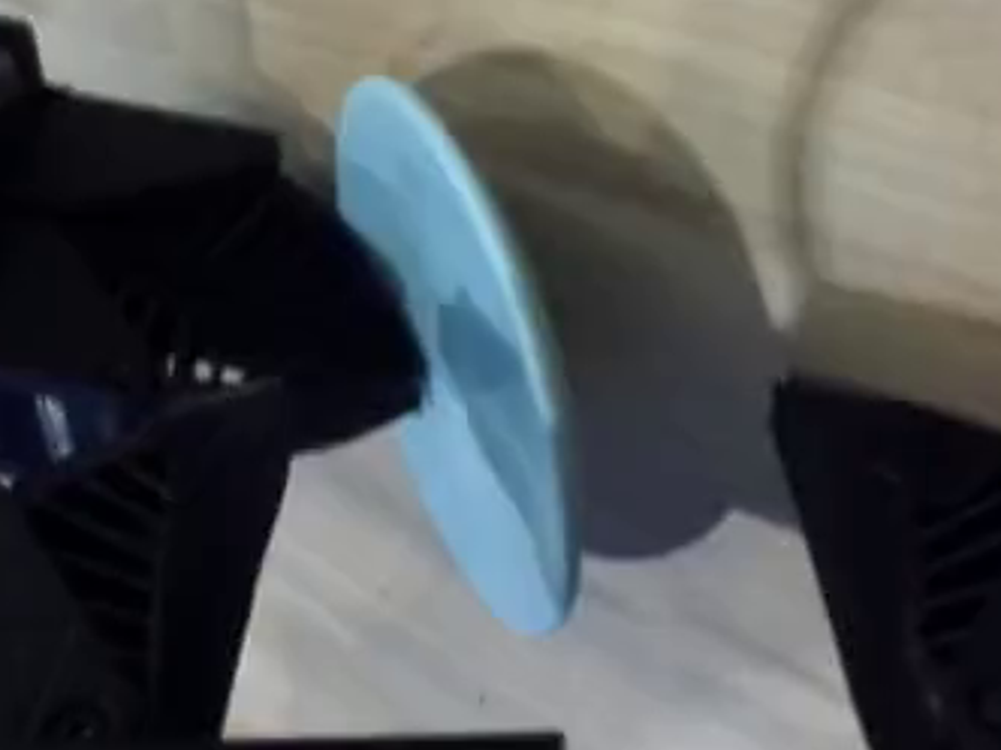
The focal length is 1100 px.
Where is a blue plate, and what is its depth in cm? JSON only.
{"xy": [477, 281], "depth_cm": 19.1}
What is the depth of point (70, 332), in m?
0.212
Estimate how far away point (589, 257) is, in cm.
22.6
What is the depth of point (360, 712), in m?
0.351
